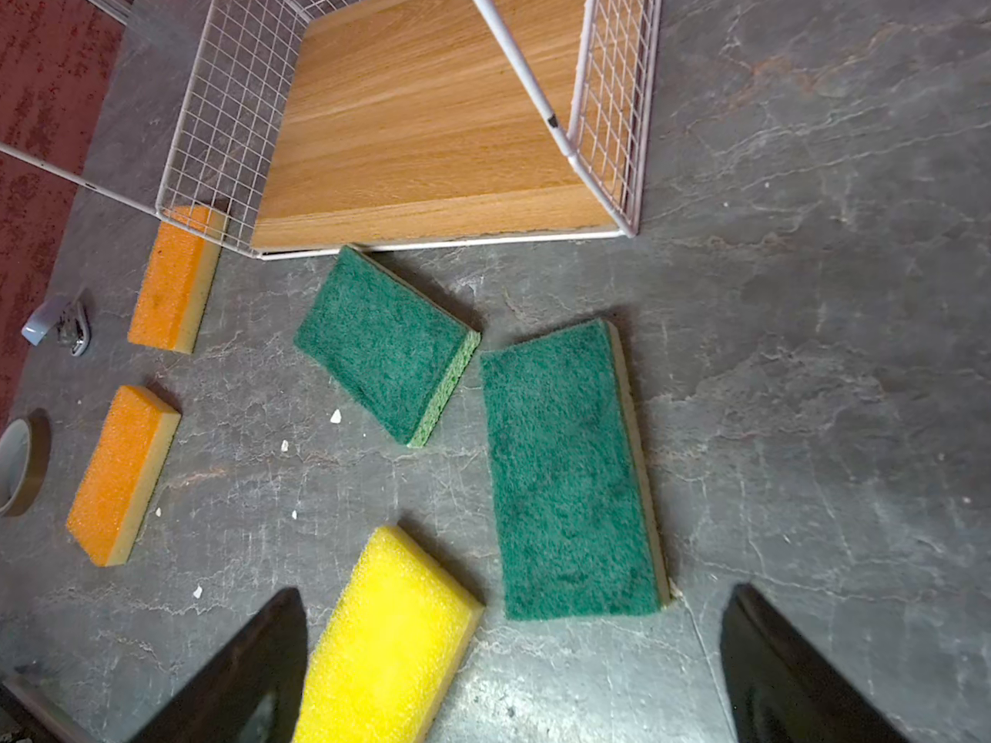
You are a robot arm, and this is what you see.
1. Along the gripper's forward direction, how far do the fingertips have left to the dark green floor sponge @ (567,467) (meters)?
0.120 meters
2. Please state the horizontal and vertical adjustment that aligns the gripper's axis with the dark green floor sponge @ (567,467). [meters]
right by 0.030 meters; down by 0.071 meters
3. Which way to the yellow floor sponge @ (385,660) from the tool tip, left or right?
left
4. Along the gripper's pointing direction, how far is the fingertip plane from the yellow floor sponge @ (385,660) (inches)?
3.8 inches
